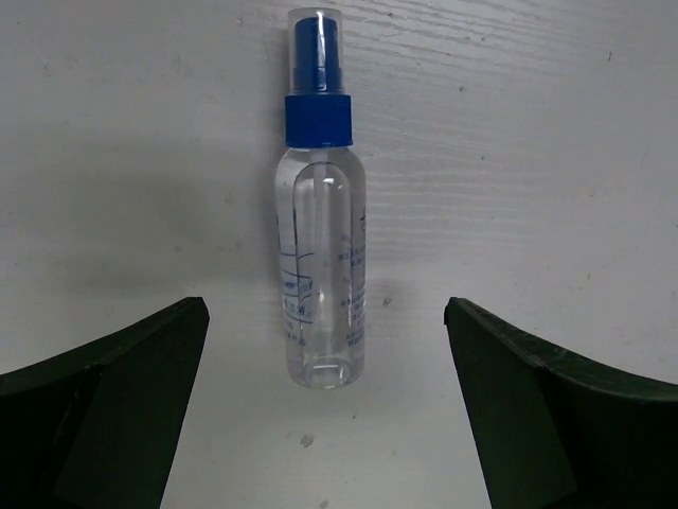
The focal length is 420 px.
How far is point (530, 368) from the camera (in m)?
0.09
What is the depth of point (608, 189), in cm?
17.2
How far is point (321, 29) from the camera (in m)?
0.12
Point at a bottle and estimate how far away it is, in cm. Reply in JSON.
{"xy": [319, 175], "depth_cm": 13.1}
